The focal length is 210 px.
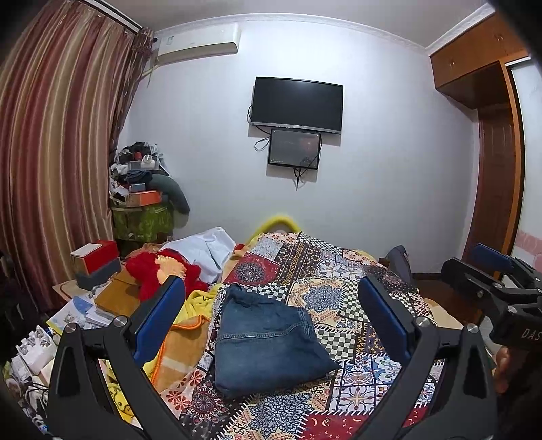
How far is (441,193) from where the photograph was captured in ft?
5.269

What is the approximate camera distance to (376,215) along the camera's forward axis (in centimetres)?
173.5

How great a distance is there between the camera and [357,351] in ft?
1.330

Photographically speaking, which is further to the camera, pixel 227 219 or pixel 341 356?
pixel 227 219

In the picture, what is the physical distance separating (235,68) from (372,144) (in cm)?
142.5

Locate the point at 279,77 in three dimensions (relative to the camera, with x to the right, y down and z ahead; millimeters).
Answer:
(65, -1187, 1474)

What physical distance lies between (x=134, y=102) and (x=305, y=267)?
2.365 meters

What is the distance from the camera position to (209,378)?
1.094 ft

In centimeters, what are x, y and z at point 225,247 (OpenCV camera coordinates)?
(-25.1, 16.4, 111.5)

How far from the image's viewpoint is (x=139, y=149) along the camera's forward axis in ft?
5.288

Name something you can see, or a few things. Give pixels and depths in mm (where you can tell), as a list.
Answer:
- yellow blanket [197,305]
- folded jeans [268,342]: 400 mm
- quilt [342,298]: 595 mm
- red plush [152,271]: 623 mm

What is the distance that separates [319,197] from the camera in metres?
1.750

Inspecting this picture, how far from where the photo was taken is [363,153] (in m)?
1.622

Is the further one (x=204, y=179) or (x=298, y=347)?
(x=204, y=179)

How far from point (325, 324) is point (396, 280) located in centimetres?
46.1

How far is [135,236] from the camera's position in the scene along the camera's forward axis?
1443 mm

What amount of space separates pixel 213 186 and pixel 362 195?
52.53 inches

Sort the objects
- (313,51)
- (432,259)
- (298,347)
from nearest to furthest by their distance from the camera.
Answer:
(298,347) < (313,51) < (432,259)
